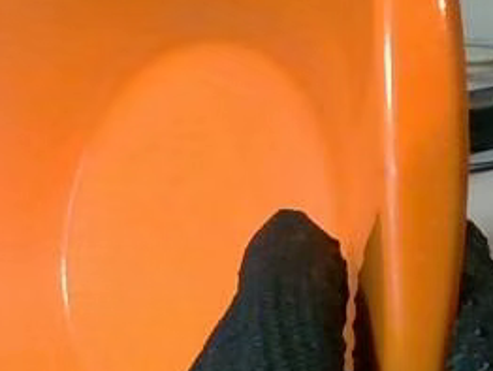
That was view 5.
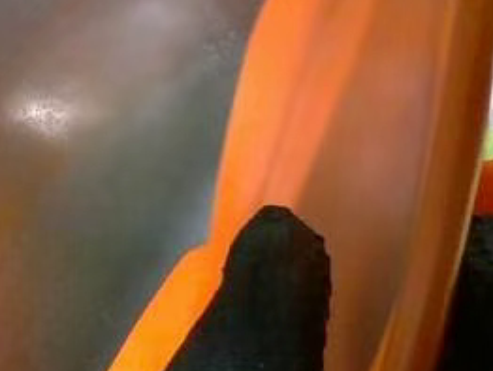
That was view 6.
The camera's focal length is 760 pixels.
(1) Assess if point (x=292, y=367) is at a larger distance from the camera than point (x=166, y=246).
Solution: no
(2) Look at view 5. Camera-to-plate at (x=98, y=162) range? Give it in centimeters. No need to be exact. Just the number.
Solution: 20
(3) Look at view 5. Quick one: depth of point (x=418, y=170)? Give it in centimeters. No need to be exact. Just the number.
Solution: 7
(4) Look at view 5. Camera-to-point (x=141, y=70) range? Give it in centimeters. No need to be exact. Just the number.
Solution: 19
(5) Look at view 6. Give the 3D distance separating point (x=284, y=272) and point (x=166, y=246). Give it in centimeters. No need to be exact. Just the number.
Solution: 22
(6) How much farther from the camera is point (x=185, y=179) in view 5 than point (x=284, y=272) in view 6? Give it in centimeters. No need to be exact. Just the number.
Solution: 9
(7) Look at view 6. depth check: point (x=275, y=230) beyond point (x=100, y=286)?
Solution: no
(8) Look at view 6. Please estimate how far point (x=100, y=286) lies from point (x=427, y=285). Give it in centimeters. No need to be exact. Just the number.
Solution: 22
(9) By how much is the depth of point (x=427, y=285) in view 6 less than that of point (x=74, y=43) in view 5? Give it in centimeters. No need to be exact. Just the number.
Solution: 12
